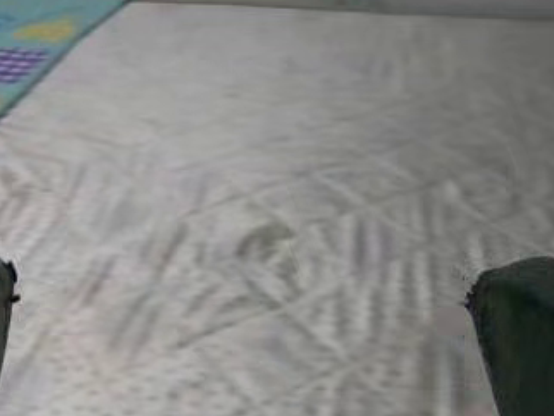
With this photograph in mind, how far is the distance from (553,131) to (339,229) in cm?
38.7

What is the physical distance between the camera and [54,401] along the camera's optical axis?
0.555 m

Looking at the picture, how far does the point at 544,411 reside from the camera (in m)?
0.089

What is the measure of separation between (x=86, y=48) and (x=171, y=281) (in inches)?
26.08

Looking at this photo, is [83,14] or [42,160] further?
[83,14]

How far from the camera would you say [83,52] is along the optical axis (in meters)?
1.198

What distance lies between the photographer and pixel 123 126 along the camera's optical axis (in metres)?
0.970

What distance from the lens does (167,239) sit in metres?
0.748

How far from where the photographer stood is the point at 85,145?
92.2 centimetres

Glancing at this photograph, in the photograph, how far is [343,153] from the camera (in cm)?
91.9

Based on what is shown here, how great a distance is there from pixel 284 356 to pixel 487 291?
52.0cm

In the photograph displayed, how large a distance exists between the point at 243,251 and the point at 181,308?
107mm

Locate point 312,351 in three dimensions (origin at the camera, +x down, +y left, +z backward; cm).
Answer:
(12.8, -2.9, -61.9)

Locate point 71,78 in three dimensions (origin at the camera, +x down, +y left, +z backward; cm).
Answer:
(-20.9, 33.3, -110.9)

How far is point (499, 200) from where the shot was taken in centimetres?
84.4

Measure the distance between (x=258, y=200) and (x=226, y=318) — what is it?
0.682ft

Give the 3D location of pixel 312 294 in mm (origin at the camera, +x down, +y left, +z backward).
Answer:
(86, -32, -684)

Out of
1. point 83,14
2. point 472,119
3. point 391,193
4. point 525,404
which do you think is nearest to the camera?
point 525,404

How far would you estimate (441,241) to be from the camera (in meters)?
0.769

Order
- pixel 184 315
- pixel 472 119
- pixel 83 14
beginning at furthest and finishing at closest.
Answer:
pixel 83 14 → pixel 472 119 → pixel 184 315

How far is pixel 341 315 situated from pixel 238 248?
141 millimetres

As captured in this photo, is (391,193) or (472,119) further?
(472,119)
